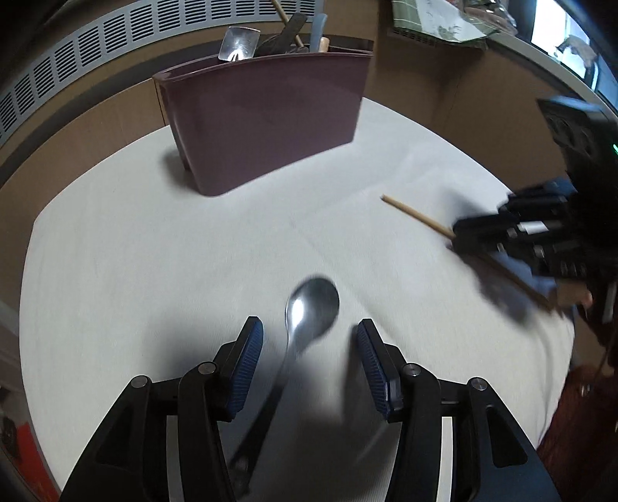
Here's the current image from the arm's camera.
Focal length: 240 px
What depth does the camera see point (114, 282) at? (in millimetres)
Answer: 132 millimetres
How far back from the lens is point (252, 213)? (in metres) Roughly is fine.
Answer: 0.17 metres
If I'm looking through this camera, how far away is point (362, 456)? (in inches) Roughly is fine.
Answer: 4 inches
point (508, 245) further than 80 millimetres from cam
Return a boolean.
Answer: true
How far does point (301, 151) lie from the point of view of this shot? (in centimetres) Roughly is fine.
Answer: 20 centimetres
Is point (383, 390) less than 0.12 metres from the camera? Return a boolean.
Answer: true
